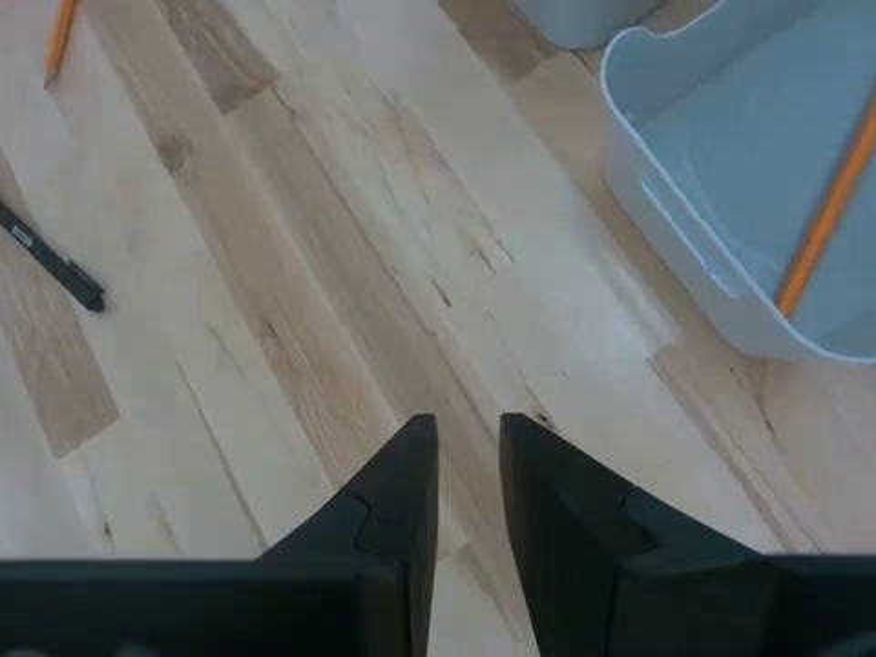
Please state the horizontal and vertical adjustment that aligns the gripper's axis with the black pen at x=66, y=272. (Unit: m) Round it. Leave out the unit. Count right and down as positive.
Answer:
-0.21, 0.03
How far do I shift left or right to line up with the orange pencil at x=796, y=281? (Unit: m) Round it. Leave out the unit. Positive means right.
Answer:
0.15
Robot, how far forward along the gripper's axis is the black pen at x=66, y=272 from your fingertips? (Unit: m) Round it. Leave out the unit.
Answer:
0.23
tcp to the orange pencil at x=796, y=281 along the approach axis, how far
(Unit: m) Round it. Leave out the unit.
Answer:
0.15
